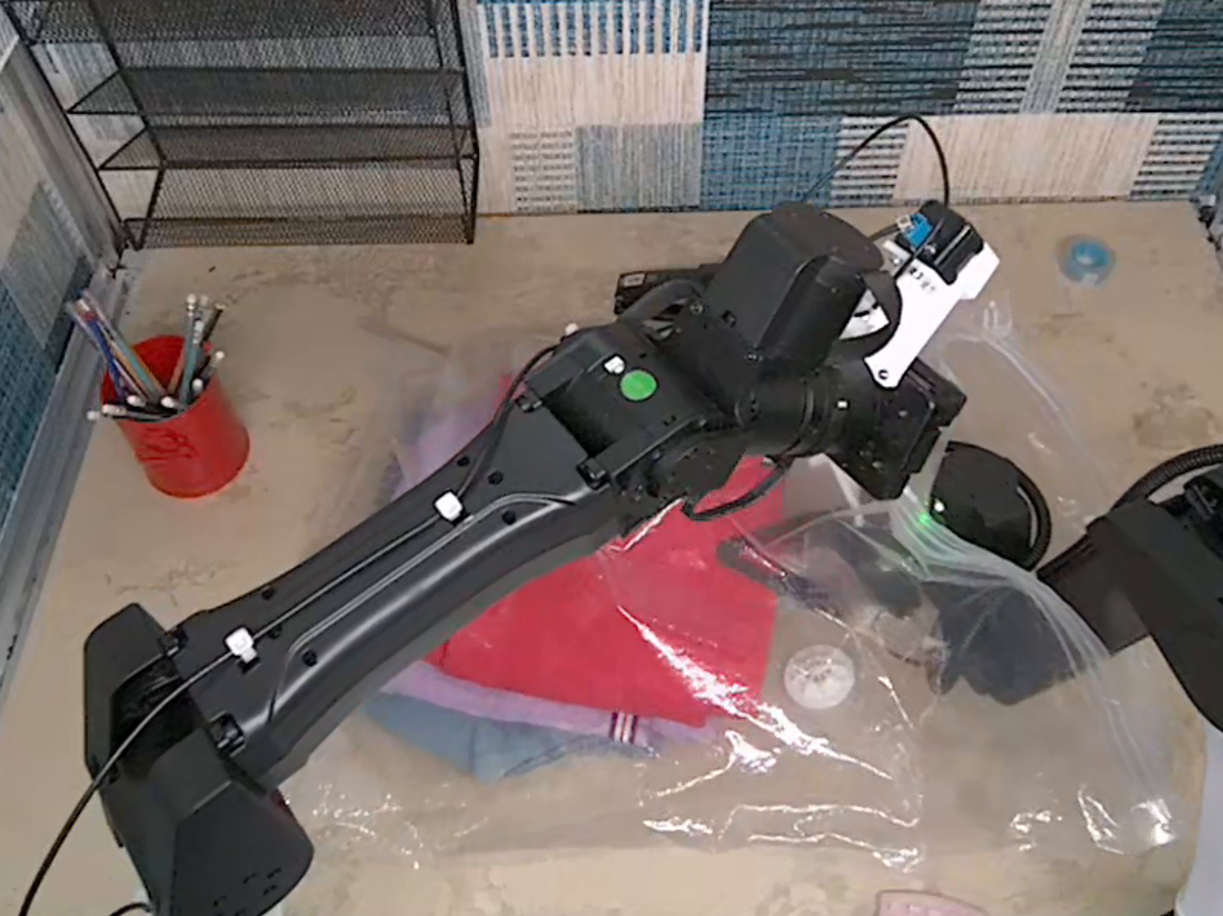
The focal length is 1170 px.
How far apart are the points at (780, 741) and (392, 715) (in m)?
0.29
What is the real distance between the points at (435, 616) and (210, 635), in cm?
12.7
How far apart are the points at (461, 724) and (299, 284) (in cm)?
51.3
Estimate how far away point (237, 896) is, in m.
0.46
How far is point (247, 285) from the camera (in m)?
1.19
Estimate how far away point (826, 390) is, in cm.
58.3
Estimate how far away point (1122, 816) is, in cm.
69.0
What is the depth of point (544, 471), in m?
0.48
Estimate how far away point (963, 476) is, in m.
0.80
